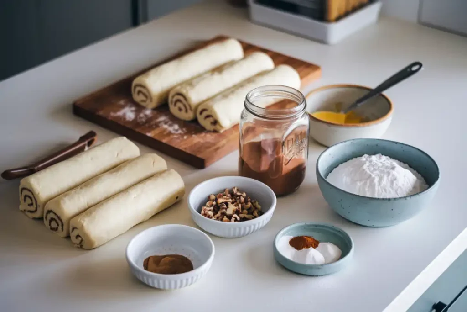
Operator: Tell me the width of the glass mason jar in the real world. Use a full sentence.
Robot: The physical width of the glass mason jar comes out to 0.09 m.
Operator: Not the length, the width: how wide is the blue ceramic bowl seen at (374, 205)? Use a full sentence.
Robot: The span of the blue ceramic bowl seen at (374, 205) from edge to edge is 0.15 m.
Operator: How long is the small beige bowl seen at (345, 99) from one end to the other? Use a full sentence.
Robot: Measured end to end, the small beige bowl seen at (345, 99) is approximately 0.12 m.
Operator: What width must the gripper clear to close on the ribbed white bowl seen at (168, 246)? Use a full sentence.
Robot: The width across the ribbed white bowl seen at (168, 246) works out to 0.10 m.
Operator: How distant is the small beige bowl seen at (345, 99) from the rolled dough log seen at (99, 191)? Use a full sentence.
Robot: The direct distance between the rolled dough log seen at (99, 191) and the small beige bowl seen at (345, 99) works out to 0.41 m.
